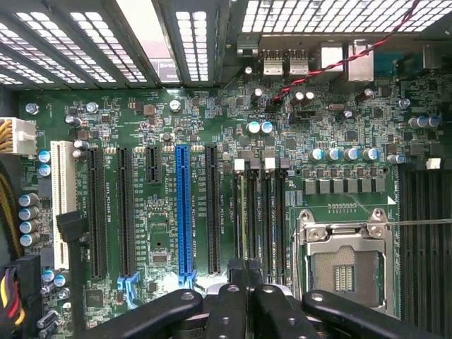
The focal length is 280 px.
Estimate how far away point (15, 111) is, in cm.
19.4
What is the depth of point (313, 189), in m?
0.199
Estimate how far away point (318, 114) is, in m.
0.205
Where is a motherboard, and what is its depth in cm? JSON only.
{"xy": [184, 181], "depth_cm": 19.3}
